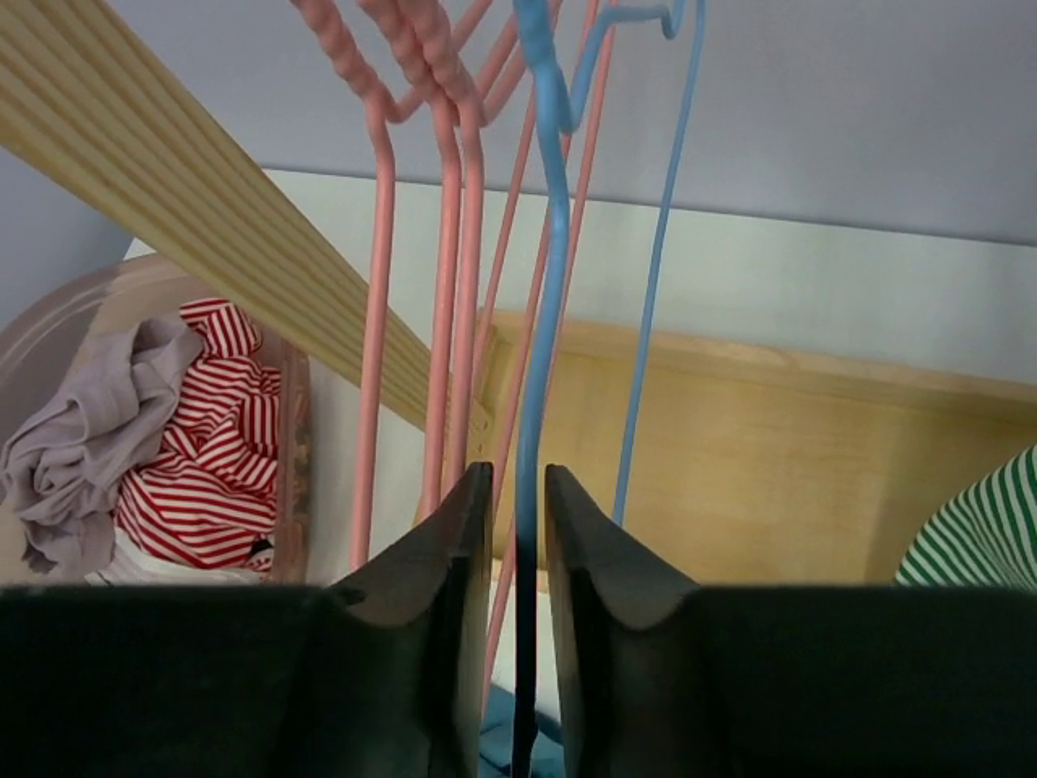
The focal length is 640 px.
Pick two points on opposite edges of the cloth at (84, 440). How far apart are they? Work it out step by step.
Actual span: about 23.4 cm
Opposite edges: (29, 563), (135, 327)
Span in the image = sqrt((135 - 29)^2 + (563 - 327)^2) = 259 px
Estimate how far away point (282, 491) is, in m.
0.520
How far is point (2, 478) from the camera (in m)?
0.532
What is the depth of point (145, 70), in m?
0.184
